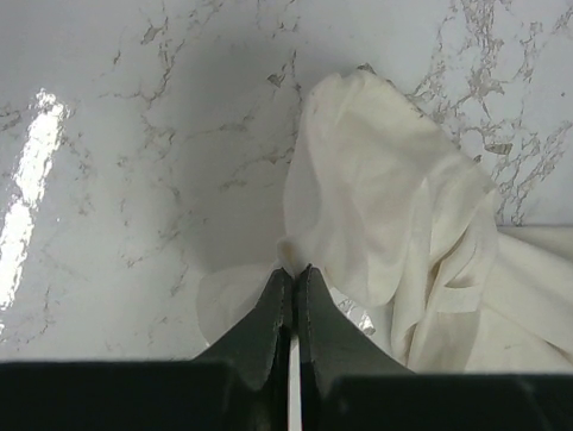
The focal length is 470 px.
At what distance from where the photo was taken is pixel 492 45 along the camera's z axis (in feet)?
1.06

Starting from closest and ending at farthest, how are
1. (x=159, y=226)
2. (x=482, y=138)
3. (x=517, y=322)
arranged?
(x=159, y=226) < (x=482, y=138) < (x=517, y=322)

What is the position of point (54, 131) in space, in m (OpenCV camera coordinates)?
(-0.122, -0.044, 0.247)

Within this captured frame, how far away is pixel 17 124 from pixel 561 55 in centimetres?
37.2

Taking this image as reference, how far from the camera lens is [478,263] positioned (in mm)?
322

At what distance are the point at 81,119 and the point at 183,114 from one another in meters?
0.05

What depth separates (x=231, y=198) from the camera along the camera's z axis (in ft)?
0.94

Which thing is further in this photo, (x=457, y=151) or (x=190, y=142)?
(x=457, y=151)

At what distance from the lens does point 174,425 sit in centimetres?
3.1

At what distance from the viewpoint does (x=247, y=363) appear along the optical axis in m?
0.08

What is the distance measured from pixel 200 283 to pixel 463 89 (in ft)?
0.73

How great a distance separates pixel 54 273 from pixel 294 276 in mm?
184

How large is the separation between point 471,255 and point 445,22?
159mm

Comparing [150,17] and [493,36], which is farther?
[493,36]

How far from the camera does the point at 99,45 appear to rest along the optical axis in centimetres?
24.6

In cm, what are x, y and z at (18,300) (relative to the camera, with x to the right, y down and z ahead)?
(-14.8, 4.7, 25.9)

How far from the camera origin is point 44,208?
0.831 feet

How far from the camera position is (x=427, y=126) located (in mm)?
299

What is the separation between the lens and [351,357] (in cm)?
7.8

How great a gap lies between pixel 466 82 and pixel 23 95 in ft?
0.91

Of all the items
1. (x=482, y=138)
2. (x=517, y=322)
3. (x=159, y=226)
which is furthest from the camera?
(x=517, y=322)

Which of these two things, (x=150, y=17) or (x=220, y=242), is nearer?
(x=150, y=17)

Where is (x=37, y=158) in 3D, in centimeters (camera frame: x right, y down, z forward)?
(-13.1, -3.0, 24.7)
